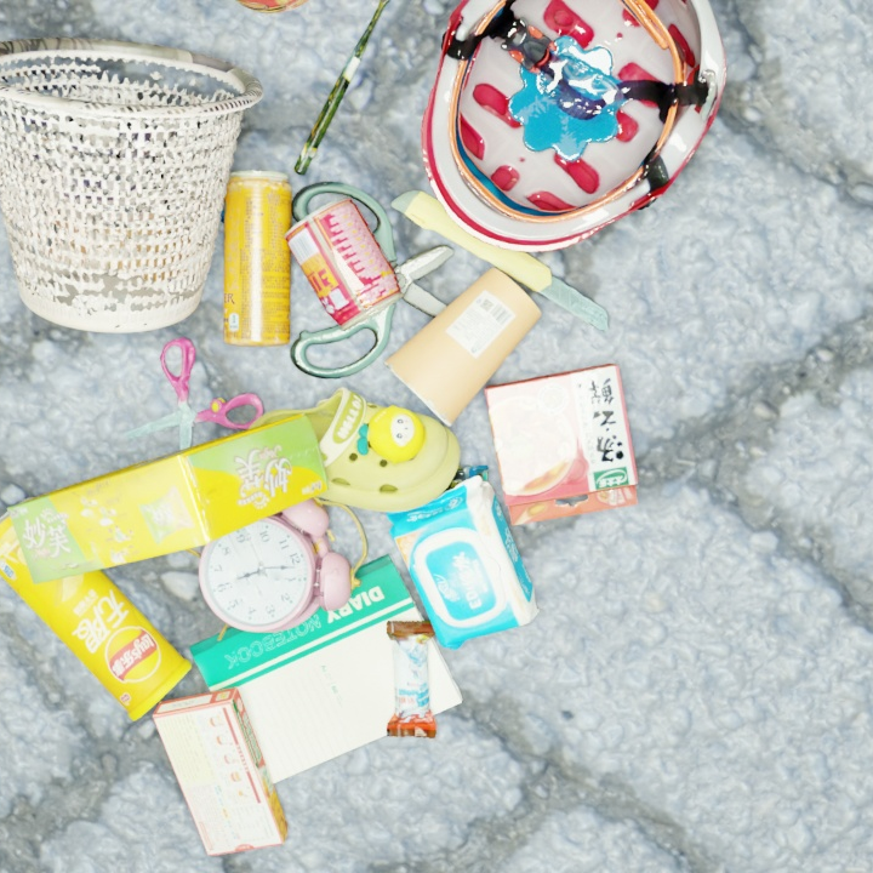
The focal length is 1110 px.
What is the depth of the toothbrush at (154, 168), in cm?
97.7
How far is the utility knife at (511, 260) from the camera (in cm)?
94.6
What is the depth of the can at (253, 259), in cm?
95.3
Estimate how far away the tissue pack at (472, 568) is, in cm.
95.1
